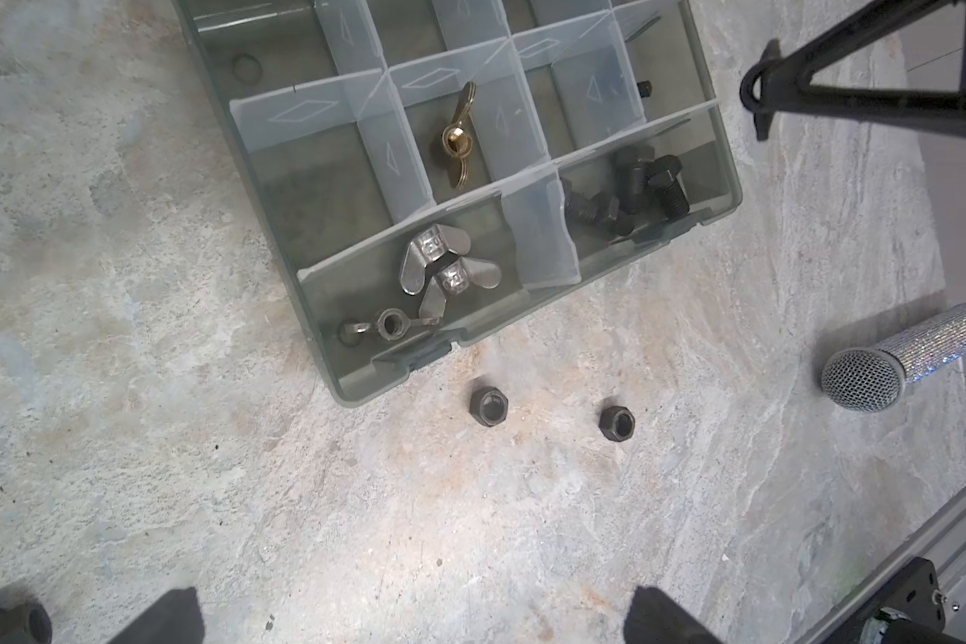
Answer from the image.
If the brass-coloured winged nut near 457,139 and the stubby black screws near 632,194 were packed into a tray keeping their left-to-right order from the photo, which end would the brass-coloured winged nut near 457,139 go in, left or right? Left
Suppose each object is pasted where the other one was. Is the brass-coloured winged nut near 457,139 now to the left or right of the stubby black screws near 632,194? Right
